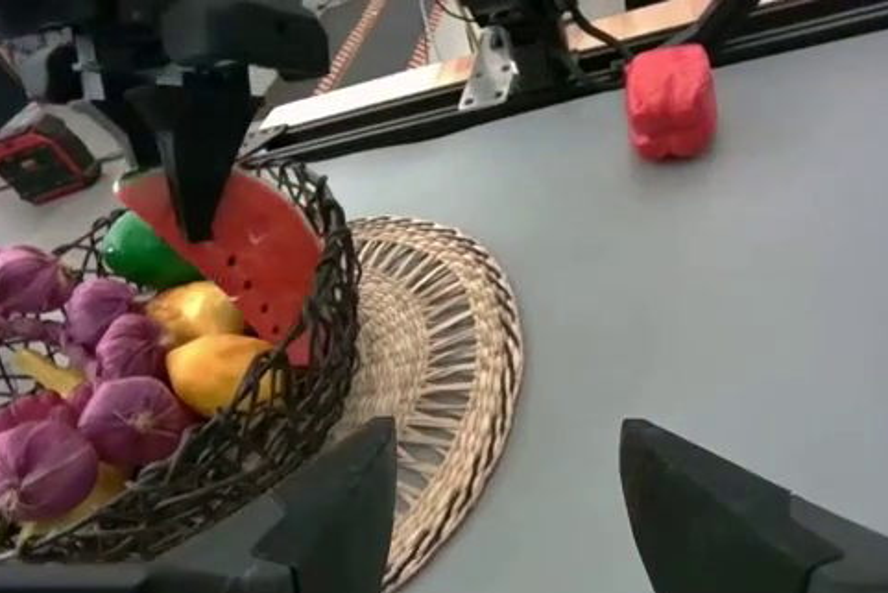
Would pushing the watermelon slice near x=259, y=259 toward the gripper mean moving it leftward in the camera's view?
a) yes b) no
b

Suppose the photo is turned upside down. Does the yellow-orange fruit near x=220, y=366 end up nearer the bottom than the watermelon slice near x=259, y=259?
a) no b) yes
a

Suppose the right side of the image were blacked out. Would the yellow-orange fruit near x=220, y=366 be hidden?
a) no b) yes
a

